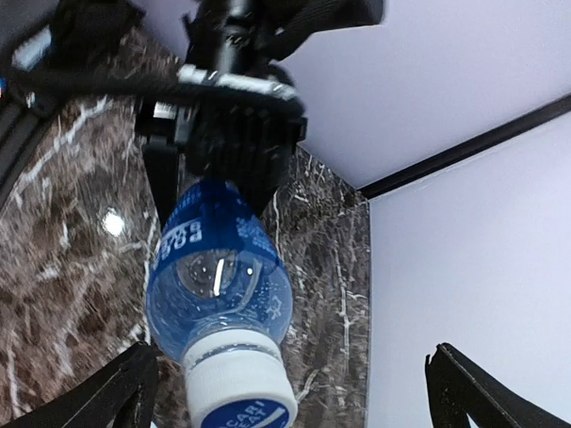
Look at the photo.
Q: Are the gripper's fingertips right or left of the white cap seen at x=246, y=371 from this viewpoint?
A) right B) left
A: A
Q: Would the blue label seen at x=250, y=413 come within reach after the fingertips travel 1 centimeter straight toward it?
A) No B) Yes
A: A
